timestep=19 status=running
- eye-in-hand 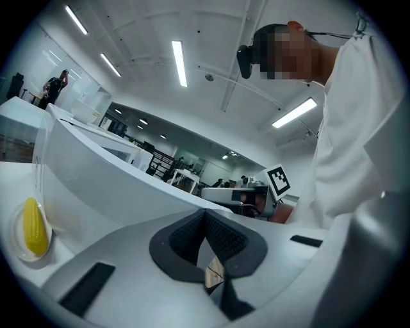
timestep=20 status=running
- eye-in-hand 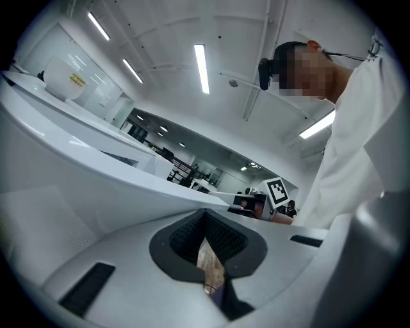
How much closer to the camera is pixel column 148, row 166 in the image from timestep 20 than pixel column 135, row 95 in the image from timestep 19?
3.04 m
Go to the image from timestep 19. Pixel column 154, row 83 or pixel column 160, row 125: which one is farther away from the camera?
Pixel column 160, row 125
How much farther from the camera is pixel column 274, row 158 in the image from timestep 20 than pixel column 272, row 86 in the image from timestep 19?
1.20 m
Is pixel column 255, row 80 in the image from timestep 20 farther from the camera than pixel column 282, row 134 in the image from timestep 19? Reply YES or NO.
NO
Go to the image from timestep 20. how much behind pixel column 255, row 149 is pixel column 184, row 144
1.92 m
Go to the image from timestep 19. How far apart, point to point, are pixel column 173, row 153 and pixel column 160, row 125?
1.68 m
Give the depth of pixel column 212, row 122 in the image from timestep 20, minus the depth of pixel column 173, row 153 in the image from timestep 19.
-1.48 m
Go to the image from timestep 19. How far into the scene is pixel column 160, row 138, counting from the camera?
4.77 m
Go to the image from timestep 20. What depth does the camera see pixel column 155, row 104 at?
3.86 m
